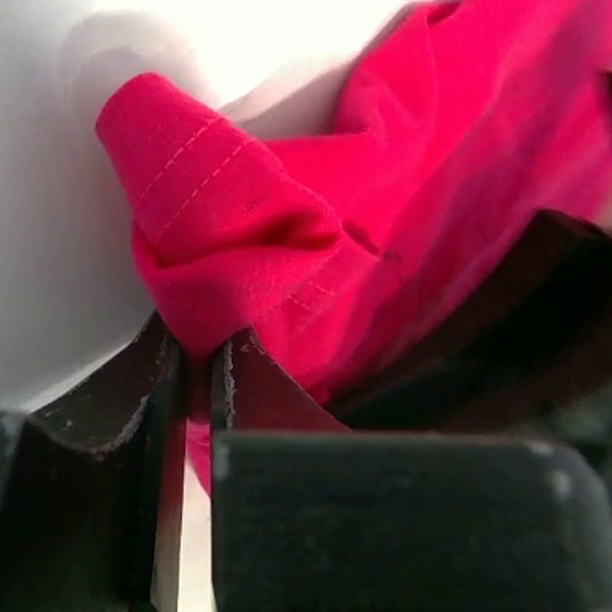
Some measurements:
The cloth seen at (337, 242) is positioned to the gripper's right.
